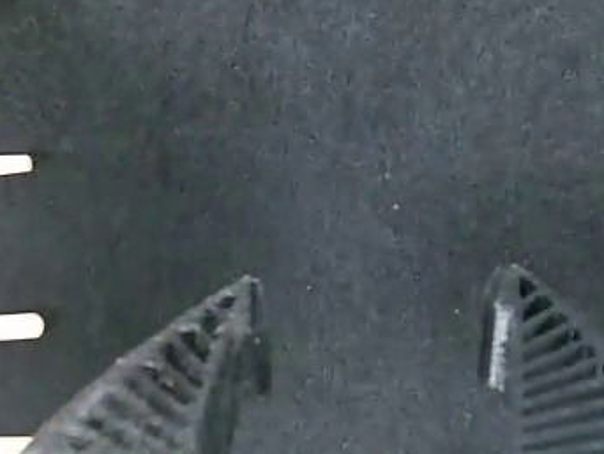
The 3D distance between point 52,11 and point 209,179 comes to six centimetres.
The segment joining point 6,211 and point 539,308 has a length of twelve centimetres.
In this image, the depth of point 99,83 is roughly nineteen centimetres.
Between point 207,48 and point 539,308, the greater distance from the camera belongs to point 207,48.
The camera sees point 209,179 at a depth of eighteen centimetres.
